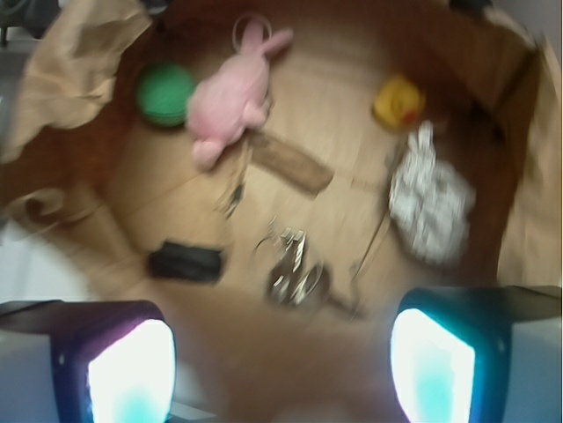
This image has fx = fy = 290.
farthest of the brown paper bag seen at (62, 63) and the spot at pixel (277, 73): the spot at pixel (277, 73)
the white paper seen at (430, 206) range from camera: 16.6cm
depth to the spot at pixel (211, 164): 19.5cm
dist the brown paper bag seen at (62, 63) to the white paper seen at (430, 206): 20.0cm
